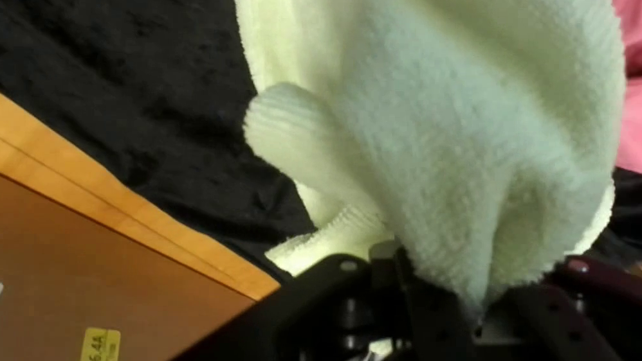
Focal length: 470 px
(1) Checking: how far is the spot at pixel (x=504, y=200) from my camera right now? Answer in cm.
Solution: 10 centimetres
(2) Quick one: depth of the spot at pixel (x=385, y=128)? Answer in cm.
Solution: 10 centimetres
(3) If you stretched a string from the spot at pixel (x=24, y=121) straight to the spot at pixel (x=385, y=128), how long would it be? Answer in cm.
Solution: 33 centimetres
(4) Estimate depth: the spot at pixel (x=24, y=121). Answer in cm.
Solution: 34 centimetres
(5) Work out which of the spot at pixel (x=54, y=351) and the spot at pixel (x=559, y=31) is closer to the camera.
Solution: the spot at pixel (x=559, y=31)
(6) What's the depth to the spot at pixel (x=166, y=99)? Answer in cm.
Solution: 32 centimetres
